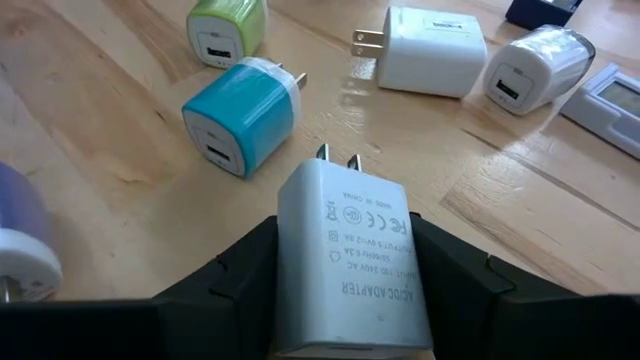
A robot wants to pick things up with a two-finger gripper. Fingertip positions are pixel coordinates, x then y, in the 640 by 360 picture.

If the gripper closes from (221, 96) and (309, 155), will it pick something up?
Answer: Yes

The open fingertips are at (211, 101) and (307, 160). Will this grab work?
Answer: Yes

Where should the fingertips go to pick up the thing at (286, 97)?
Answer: [[167, 109], [291, 211]]

